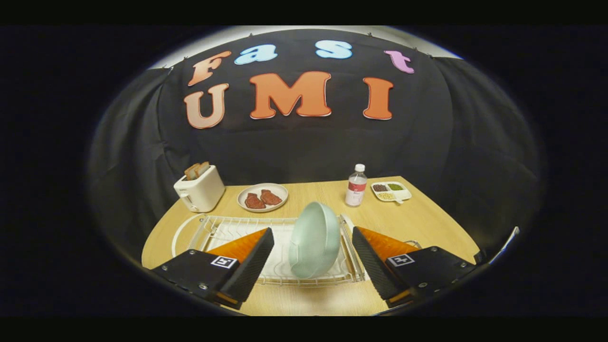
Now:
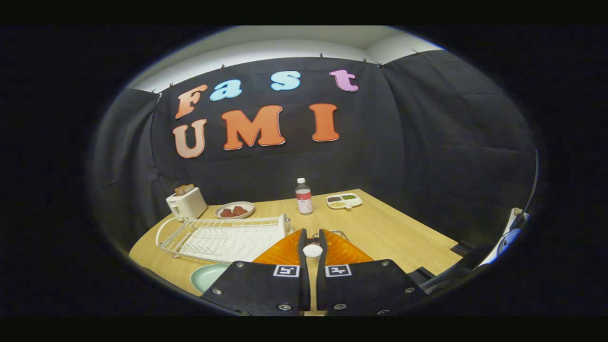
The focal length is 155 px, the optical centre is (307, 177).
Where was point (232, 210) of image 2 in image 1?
[258, 195]
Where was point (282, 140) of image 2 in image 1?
[327, 112]
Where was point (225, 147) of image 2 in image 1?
[252, 115]
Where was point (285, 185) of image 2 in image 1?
[324, 164]
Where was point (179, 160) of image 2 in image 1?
[190, 131]
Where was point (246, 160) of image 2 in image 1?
[278, 131]
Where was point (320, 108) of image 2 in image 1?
[375, 83]
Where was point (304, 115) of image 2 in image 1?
[355, 88]
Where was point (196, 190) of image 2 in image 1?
[212, 169]
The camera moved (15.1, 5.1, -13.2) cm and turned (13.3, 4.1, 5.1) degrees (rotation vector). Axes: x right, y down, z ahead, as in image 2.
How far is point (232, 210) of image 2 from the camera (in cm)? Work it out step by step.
In image 1: (258, 195)
Lens distortion: too large to triangulate
Depth ≈ 69.1 cm
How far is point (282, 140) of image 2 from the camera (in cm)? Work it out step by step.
In image 1: (327, 112)
Lens distortion: too large to triangulate
Depth ≈ 79.9 cm
